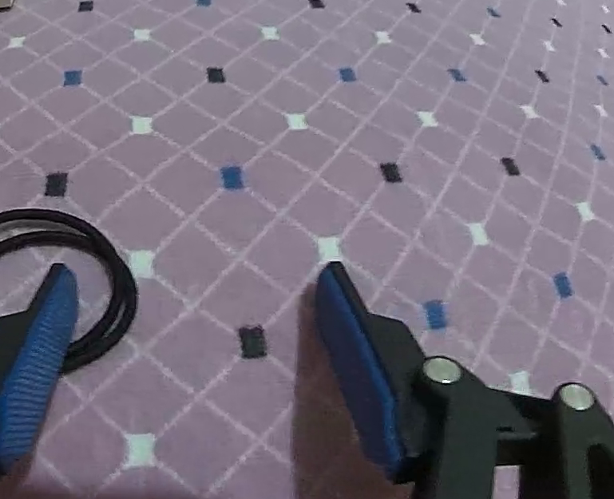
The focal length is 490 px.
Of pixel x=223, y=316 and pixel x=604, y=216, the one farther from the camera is pixel x=604, y=216.
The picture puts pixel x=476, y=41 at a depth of 22 centimeters.
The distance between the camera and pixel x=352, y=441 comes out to 12 centimeters.
